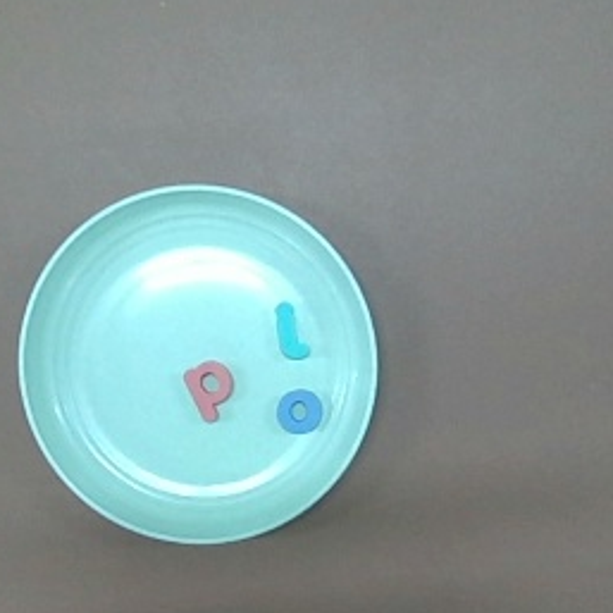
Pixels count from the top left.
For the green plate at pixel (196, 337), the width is 20 cm.
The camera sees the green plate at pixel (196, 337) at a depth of 53 cm.
